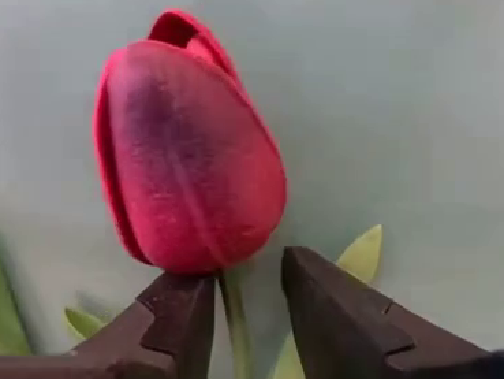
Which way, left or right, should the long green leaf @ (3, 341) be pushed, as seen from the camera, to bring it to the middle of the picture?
right
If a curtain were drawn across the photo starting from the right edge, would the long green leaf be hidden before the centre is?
no
